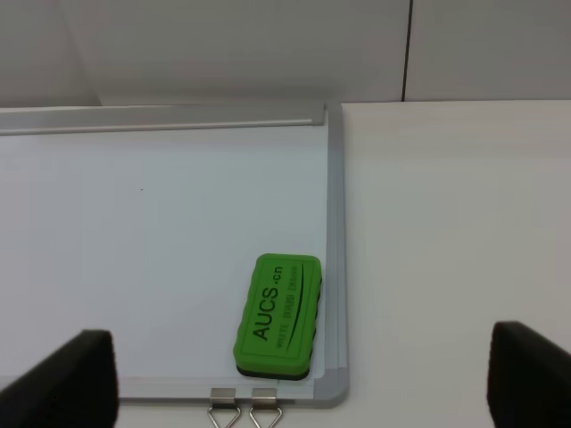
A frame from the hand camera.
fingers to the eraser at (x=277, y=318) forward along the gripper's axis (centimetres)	26
